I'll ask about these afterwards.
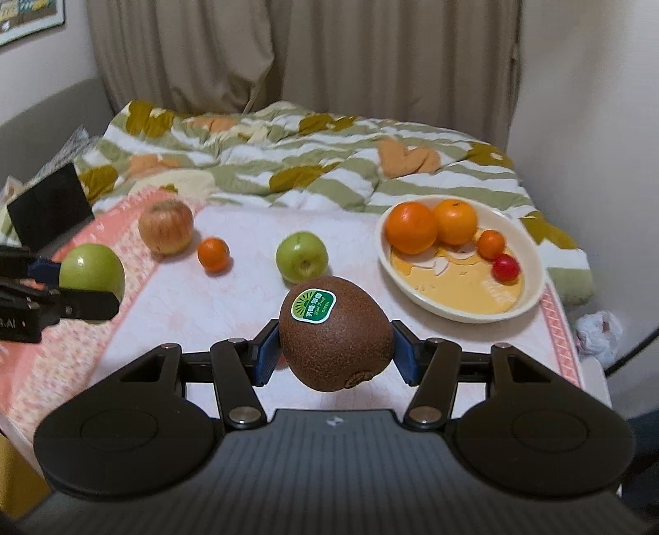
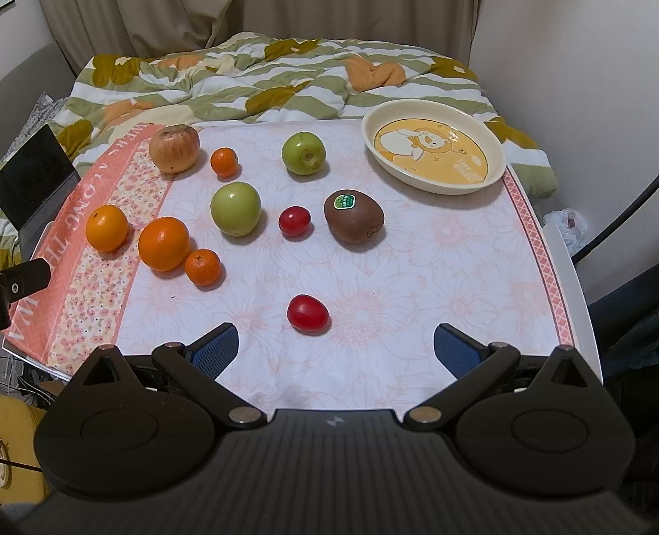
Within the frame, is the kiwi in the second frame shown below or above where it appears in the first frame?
above

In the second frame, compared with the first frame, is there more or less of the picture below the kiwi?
more

